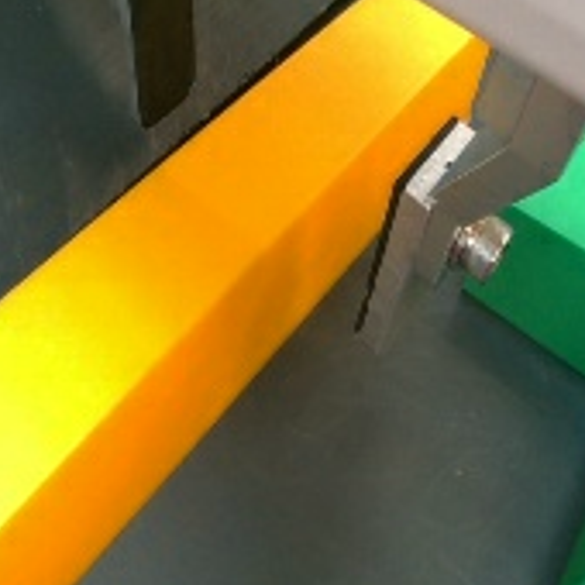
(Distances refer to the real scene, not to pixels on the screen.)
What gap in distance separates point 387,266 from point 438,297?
5.1 centimetres

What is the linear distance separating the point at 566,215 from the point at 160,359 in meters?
0.109

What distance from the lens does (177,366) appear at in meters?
0.119

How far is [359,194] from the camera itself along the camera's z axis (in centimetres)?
16.0

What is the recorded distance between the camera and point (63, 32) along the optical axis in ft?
0.546

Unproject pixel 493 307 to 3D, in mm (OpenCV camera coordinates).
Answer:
(60, 4, 170)

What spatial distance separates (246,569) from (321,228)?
0.227 ft

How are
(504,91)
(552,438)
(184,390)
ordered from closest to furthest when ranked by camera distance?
(504,91) → (184,390) → (552,438)

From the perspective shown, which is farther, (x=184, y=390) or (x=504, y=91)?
(x=184, y=390)

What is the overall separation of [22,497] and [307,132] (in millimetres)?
101

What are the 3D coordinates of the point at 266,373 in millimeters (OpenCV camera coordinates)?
(-8, 18, 156)

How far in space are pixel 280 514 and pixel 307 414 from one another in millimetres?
23

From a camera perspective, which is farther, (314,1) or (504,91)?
(314,1)

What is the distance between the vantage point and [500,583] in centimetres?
13.1

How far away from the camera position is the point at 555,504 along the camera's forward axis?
142mm

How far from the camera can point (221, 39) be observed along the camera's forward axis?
20.4 cm

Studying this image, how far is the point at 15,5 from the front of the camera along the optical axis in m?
0.157

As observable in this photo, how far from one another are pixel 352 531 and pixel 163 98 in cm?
9.9

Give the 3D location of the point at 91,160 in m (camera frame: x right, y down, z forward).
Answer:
(-0.066, -0.033, 0.171)

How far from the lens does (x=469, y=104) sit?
0.206 m

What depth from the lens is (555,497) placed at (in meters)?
0.143

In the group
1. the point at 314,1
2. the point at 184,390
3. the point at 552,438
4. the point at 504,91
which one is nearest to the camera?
the point at 504,91

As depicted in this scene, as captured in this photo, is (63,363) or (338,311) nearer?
(63,363)
